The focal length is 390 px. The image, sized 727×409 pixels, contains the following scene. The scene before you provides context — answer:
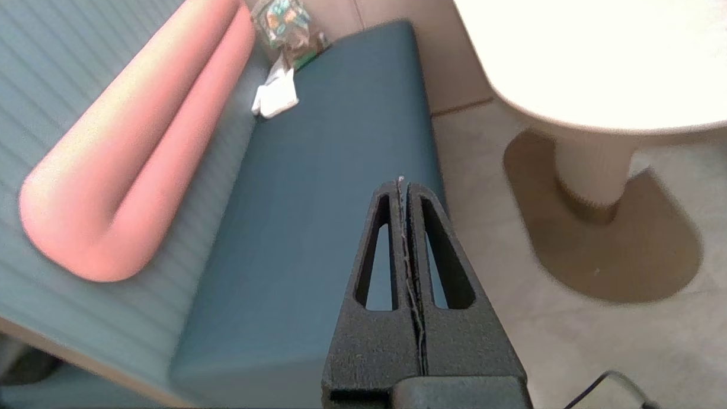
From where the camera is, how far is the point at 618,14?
44.1 cm

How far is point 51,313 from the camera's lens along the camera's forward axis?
52.0 cm

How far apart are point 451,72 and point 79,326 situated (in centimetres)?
140.6

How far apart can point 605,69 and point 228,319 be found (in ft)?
2.192

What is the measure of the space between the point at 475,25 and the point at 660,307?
0.818 meters

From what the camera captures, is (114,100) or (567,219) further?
(567,219)

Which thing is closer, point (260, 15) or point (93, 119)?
point (93, 119)

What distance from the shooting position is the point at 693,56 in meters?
0.358

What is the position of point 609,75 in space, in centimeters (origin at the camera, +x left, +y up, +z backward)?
(-24.1, 12.6, -37.7)

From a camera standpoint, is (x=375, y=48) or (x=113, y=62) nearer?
(x=113, y=62)

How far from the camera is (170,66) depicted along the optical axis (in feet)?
2.609

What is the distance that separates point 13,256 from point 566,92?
68.4 centimetres

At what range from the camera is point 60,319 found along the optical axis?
52.8cm

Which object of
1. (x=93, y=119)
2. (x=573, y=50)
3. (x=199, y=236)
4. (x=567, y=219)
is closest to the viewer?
(x=573, y=50)

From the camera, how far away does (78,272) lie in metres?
0.551

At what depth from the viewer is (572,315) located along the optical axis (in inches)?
37.28

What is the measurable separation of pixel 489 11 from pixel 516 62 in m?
0.155

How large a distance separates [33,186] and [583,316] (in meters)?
1.110

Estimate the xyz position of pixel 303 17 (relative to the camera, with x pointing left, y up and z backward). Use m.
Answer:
(0.202, 0.626, -1.298)

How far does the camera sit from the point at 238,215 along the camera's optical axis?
892 millimetres

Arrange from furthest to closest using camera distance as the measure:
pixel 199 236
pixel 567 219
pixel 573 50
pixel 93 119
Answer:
pixel 567 219, pixel 199 236, pixel 93 119, pixel 573 50

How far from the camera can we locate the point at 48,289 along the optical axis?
521mm

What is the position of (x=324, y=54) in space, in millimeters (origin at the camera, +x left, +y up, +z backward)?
(131, 512, -1326)
